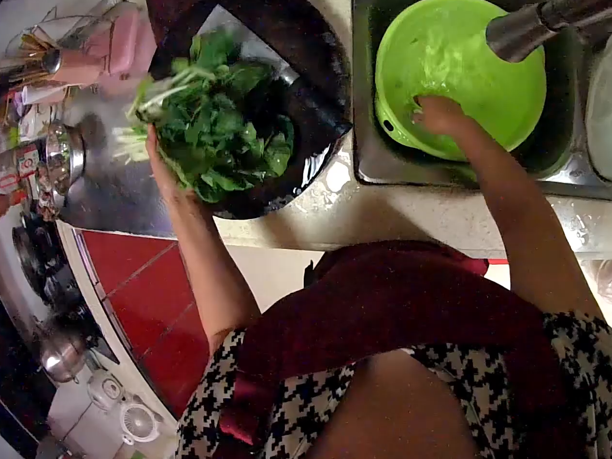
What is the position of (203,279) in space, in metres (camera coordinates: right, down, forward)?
(-0.141, 0.066, 0.382)

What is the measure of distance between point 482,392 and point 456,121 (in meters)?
0.400

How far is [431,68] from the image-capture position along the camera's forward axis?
45.0cm

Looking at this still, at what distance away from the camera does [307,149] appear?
0.406 meters

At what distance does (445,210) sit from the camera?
1.361 feet

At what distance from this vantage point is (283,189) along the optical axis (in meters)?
0.435

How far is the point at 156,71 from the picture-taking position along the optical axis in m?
0.405

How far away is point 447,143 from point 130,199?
2.281 ft

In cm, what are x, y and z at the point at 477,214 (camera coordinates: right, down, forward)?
(26.1, -2.3, 40.0)

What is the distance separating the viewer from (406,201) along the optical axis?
0.432 m

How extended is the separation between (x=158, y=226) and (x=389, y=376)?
0.616 metres

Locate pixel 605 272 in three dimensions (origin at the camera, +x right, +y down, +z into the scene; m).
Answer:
(0.605, 0.095, 0.367)

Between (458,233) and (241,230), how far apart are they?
0.378m

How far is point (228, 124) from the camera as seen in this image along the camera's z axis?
31.9cm

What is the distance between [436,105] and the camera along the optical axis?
1.424 ft

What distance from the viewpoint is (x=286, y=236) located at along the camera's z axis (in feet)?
1.713

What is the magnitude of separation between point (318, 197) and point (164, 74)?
330 mm
